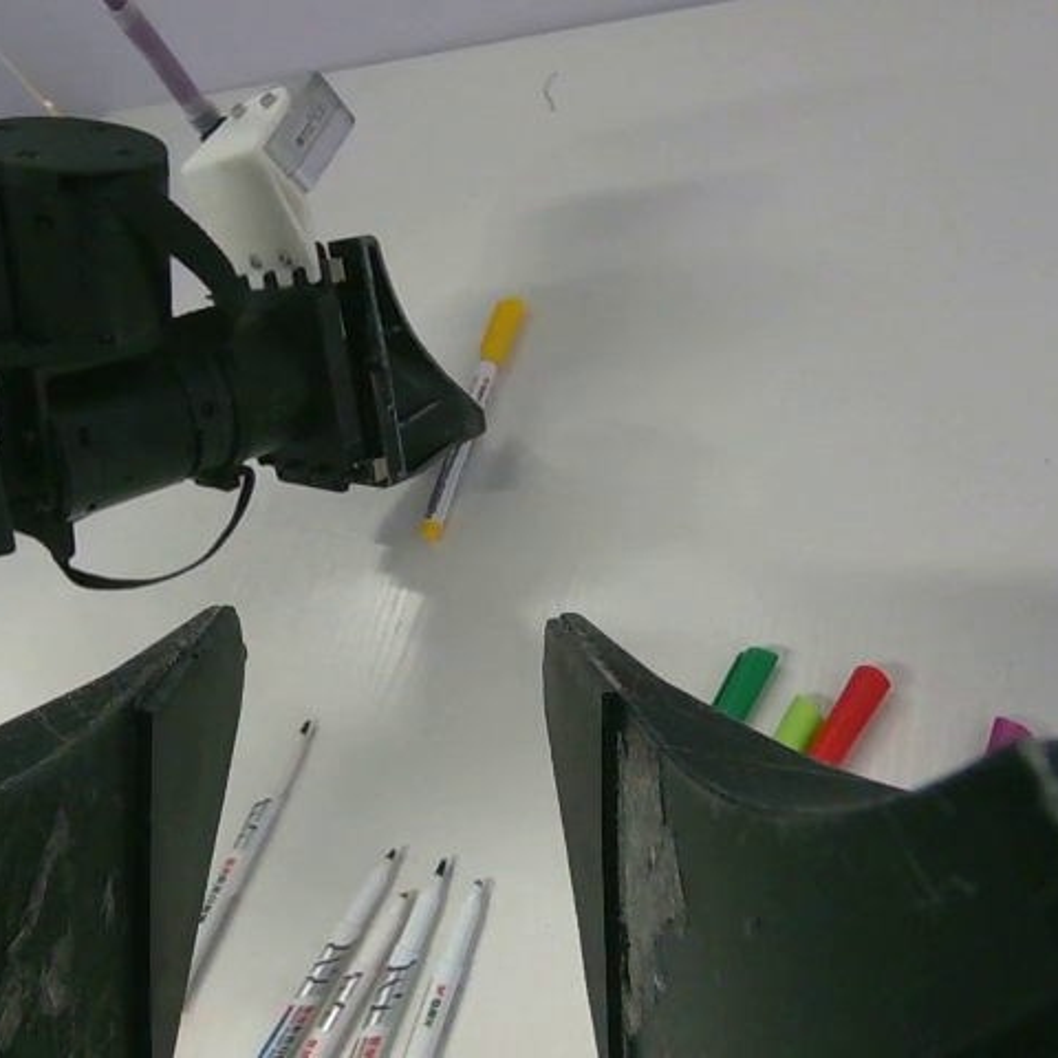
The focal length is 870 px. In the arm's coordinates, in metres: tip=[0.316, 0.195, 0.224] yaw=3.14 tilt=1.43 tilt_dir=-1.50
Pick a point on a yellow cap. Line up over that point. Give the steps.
Yellow cap: pixel (510, 314)
Going straight down, the gripper lands at: (678, 838)
Offset right in the picture ≈ -0.048 m
Offset up in the picture ≈ 0.270 m
Picture right, in the arm's axes = (cos(yaw), sin(yaw)) = (cos(3.14), sin(3.14)) = (-1.000, 0.002)
Picture up, in the arm's axes = (-sin(yaw), cos(yaw)) = (-0.002, -1.000)
Move = offset right × picture right + offset up × picture up = -0.048 × (-1.000, 0.002) + 0.270 × (-0.002, -1.000) = (0.047, -0.270) m
Target = tip + move = (0.316, 0.195) + (0.047, -0.270) = (0.363, -0.075) m
Length of the move = √(0.047² + (-0.270)²) = 0.274 m
Lined up to begin with (within 0.02 m)? 0.274 ≥ 0.02, so no
